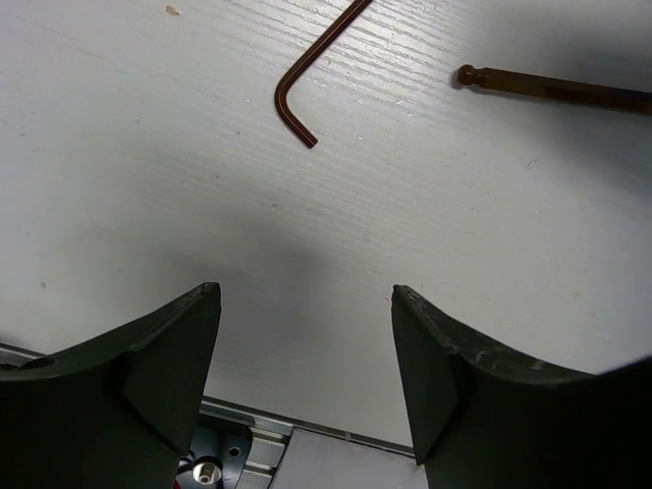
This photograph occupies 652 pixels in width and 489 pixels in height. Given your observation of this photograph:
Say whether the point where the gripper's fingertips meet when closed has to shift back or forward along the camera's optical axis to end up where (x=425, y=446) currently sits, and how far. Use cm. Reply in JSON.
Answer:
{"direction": "back", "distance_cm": 4.7}

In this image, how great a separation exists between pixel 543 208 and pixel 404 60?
0.376ft

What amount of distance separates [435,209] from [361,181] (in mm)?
45

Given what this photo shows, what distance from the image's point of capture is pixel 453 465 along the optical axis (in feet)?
0.27

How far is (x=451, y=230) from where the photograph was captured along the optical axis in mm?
229

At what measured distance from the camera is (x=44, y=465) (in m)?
0.06

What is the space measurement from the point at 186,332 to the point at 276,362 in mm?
145

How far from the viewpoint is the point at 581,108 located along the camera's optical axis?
21.0 centimetres

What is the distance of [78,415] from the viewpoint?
6.5cm

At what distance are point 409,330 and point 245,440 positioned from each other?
19.4 cm

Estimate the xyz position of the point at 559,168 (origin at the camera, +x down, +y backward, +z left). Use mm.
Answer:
(-44, -220, -134)

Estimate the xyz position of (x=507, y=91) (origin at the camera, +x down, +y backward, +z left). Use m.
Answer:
(-0.080, -0.203, -0.097)

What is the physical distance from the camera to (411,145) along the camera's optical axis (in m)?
0.21

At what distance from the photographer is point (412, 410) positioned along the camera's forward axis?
0.387ft

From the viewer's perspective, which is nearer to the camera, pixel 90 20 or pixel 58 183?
pixel 90 20

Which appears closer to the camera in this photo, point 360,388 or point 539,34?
point 539,34

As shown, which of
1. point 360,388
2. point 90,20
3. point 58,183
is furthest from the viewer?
point 360,388

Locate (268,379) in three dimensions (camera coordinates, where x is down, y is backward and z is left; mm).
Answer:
(84, -256, 32)

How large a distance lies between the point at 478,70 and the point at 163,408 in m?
0.20

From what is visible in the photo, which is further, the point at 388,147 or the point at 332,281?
the point at 332,281

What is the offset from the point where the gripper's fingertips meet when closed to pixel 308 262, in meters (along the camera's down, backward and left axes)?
(-0.009, -0.081, 0.000)

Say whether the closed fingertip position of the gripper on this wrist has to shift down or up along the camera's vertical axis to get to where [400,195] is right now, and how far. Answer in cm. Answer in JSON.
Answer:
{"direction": "up", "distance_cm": 4.6}

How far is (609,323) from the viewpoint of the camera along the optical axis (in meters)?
0.25

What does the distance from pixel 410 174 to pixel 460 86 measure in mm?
51

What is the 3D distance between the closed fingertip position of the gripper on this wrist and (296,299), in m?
0.09

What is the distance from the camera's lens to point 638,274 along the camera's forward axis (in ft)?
0.80

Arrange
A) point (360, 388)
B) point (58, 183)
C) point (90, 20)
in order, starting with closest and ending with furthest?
point (90, 20) → point (58, 183) → point (360, 388)
